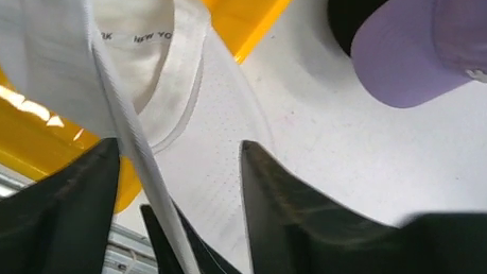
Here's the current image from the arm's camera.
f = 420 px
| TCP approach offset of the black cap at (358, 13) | 24.0 cm |
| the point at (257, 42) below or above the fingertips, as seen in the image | above |
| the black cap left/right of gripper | right |
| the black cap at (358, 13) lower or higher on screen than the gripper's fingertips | higher |
